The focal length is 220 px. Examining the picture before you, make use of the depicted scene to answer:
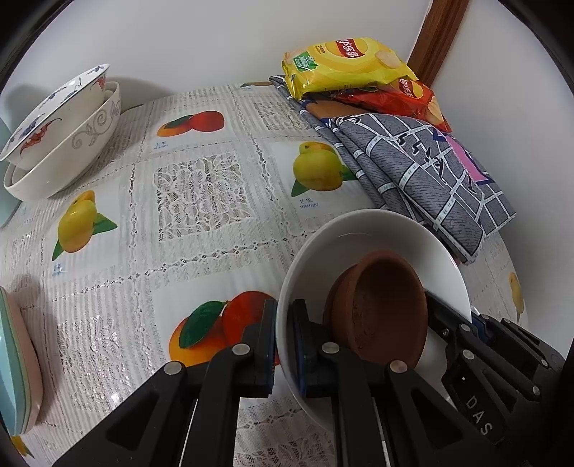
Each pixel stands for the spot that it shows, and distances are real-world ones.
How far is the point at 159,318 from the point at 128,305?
1.12 inches

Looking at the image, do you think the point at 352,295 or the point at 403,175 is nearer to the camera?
the point at 352,295

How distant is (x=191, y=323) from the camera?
132 millimetres

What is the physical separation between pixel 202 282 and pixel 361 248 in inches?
4.20

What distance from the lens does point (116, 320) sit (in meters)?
0.121

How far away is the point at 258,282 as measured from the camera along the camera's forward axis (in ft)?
0.497

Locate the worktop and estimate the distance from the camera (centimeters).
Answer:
[201, 187], 17.7 centimeters

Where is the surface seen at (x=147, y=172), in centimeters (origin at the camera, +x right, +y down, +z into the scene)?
(-13.2, -7.5, 17.6)

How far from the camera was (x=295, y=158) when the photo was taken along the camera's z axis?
0.672 feet

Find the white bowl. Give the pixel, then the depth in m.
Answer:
[377, 244], 0.130 m

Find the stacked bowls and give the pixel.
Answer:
(61, 144)

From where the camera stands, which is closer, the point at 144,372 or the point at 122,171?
the point at 144,372

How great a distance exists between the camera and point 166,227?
0.516 ft

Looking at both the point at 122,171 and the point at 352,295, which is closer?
the point at 352,295

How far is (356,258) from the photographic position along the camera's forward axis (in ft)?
0.405

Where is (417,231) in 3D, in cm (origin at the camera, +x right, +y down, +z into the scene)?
(8.2, -1.2, 11.8)

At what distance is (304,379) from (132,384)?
12.7 centimetres

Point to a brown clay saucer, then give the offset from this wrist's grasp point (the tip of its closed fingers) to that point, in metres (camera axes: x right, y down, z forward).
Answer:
(384, 305), offset (0.063, 0.000, -0.007)

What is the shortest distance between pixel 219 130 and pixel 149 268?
169mm

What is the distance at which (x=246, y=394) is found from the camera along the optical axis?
0.215 ft

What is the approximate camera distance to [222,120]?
0.741 feet
